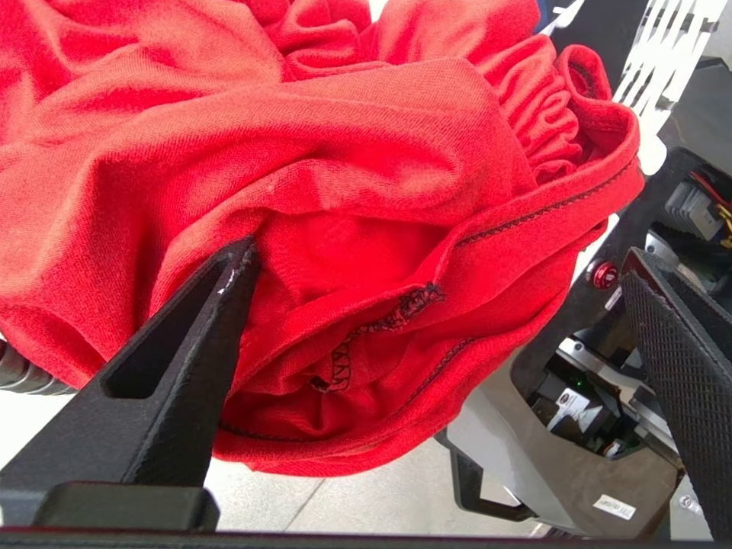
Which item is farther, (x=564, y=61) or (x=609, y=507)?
(x=609, y=507)

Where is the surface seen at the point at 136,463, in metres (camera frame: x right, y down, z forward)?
(-0.031, 0.026, 0.069)

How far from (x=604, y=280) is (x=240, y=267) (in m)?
0.401

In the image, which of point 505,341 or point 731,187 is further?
point 731,187

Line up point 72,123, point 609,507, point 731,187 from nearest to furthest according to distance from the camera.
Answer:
point 72,123, point 731,187, point 609,507

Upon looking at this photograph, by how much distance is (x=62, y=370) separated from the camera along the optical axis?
0.450 feet

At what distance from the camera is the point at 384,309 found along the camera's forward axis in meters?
0.132

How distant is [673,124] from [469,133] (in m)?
0.385

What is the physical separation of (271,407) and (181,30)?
10.4 centimetres

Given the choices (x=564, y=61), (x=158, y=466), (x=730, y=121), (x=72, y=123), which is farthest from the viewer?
(x=730, y=121)

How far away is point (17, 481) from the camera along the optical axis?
66mm

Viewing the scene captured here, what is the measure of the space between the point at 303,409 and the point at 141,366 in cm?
6.1

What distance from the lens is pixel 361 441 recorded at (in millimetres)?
150

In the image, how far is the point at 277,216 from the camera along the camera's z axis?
0.389 ft

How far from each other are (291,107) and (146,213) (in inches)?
1.68

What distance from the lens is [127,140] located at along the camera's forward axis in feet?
0.354

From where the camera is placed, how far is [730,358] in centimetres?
8.6

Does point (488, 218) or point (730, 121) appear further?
point (730, 121)

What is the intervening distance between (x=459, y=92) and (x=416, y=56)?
6.0 cm

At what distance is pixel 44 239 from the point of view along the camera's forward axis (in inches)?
4.44

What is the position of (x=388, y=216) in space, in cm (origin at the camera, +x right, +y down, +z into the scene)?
(0.5, -1.4, 11.8)

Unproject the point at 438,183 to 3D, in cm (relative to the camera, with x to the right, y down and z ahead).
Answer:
(1.6, -2.1, 11.2)

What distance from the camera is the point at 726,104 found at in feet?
1.388
